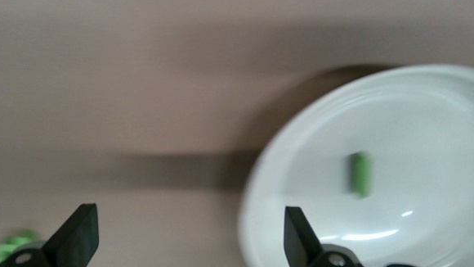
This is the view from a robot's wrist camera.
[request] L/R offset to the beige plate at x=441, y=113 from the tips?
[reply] I'd say 15.5 cm right.
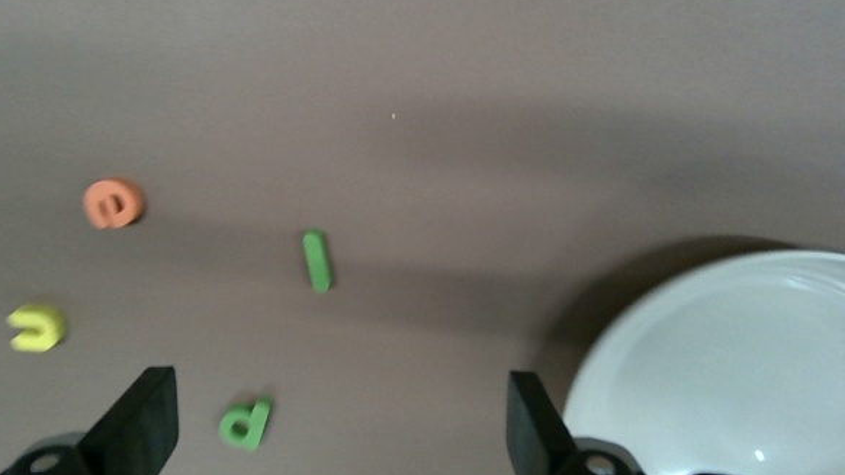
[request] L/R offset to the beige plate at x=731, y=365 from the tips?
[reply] I'd say 19.0 cm right.
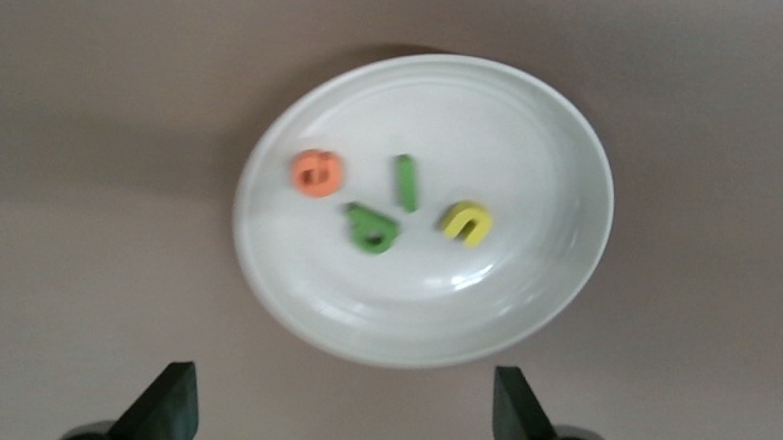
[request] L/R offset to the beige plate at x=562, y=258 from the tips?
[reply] I'd say 11.6 cm right.
